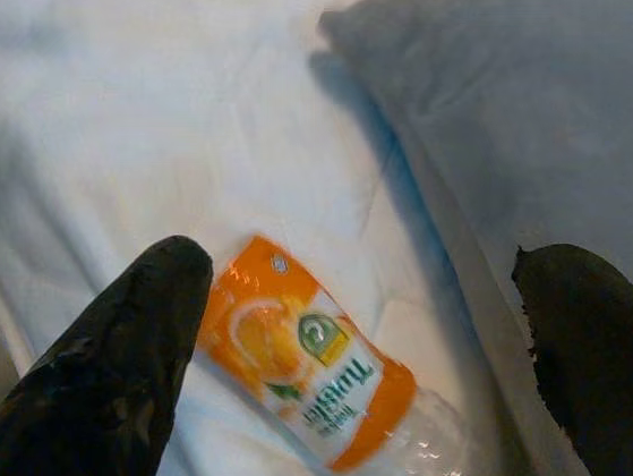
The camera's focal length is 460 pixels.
(1) Quick one: depth of the spot at (x=420, y=124)?
Solution: The spot at (x=420, y=124) sits about 24.7 cm away.
(2) Which lies at the greater depth: the spot at (x=567, y=127) or the spot at (x=24, y=257)?
Solution: I'd go with the spot at (x=24, y=257).
(3) Is the distance from the camera to the spot at (x=127, y=133) smaller than the distance from the camera to the spot at (x=333, y=78)?
Solution: Yes.
(4) Of the two, the spot at (x=571, y=411) and the spot at (x=506, y=473), which is closest to the camera?
Solution: Pretty sure it's the spot at (x=571, y=411).
(5) What is the distance between the spot at (x=333, y=78) and the spot at (x=567, y=127), measured point to point?
Solution: Estimated: 15.8 cm.
